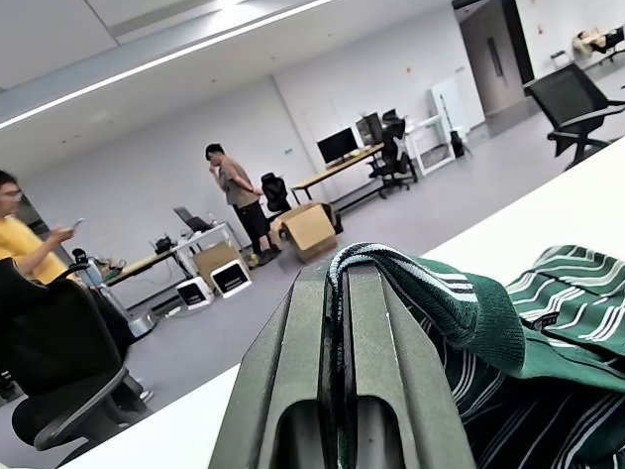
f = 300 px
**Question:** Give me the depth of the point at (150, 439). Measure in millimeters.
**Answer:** ~430mm

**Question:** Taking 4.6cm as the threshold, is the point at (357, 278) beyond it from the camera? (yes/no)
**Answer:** yes

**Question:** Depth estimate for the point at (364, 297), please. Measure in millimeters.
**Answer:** ~72mm

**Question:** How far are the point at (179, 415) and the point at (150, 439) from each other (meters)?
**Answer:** ~0.05m

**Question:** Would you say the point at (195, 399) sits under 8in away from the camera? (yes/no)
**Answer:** no

